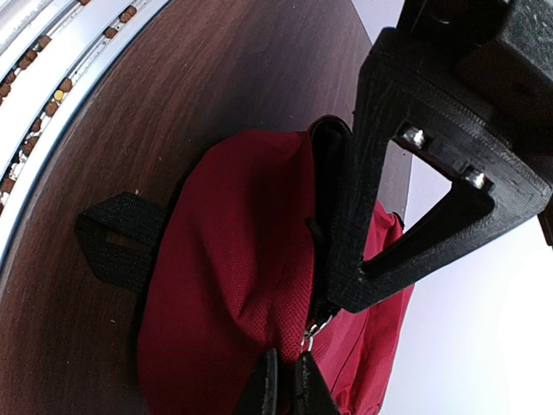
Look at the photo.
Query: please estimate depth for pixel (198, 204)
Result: It's 14.9 centimetres away.
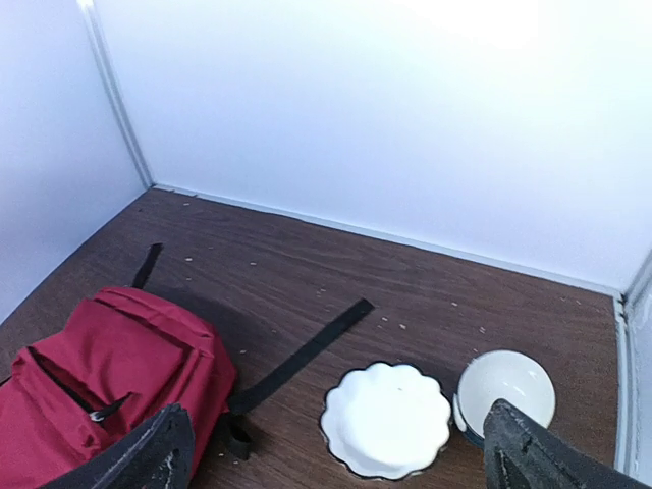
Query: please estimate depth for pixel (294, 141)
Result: It's 59.8 centimetres away.
